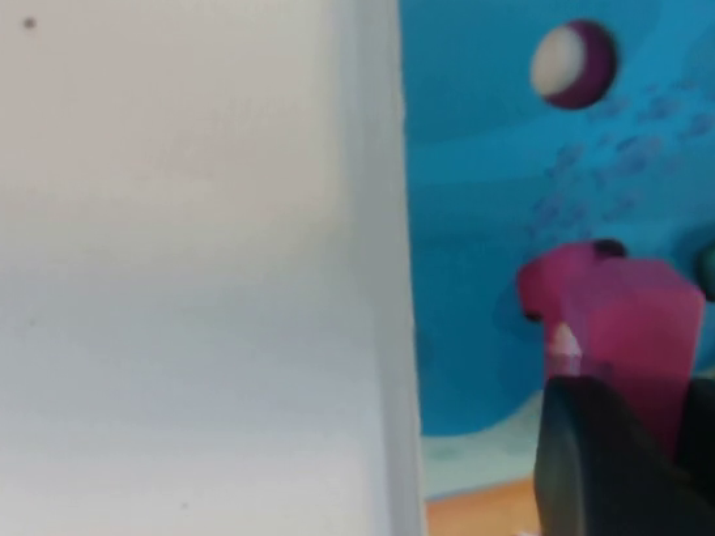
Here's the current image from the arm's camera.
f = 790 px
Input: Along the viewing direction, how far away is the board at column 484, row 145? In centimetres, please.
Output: Along the camera's viewing axis, the board at column 484, row 145 is 11.8 cm out.
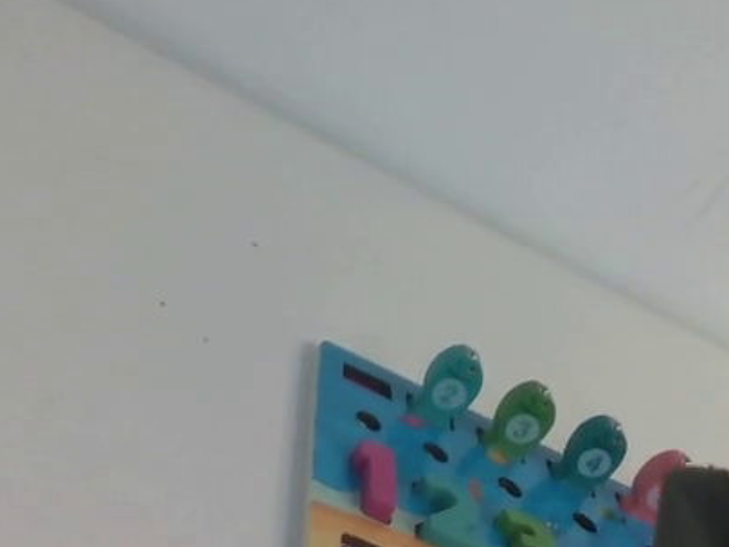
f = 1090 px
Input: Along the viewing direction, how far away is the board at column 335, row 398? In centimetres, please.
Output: Along the camera's viewing axis, the board at column 335, row 398 is 43.8 cm out.
